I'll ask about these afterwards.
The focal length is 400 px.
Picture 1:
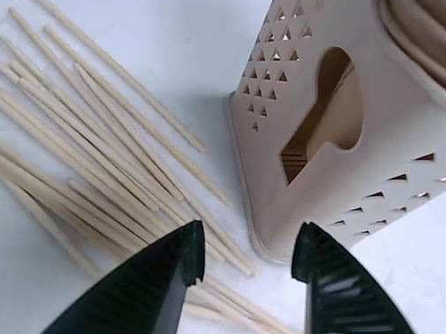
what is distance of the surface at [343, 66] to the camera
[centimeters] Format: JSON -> {"result_cm": 17.4}
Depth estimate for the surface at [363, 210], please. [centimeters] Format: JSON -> {"result_cm": 19.3}
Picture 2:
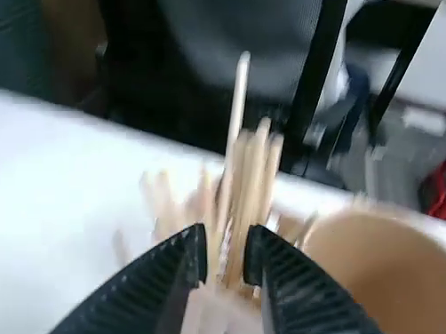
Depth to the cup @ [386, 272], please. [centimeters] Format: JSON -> {"result_cm": 19.6}
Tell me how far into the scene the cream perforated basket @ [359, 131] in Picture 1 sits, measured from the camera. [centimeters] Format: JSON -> {"result_cm": 16.1}
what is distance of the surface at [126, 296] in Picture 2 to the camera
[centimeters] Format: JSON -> {"result_cm": 9.6}
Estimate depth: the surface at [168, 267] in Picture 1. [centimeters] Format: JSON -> {"result_cm": 11.1}
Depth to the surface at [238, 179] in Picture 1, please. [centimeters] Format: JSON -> {"result_cm": 27.3}
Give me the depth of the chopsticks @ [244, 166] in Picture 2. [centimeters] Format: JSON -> {"result_cm": 20.9}
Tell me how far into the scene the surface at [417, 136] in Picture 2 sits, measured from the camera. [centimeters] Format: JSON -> {"result_cm": 168.6}
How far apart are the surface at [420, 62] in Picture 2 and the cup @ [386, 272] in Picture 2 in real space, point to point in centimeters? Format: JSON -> {"result_cm": 176.0}
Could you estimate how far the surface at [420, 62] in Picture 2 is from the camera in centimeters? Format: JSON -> {"result_cm": 171.3}
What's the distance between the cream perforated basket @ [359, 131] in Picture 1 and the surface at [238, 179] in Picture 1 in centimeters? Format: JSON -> {"result_cm": 12.2}
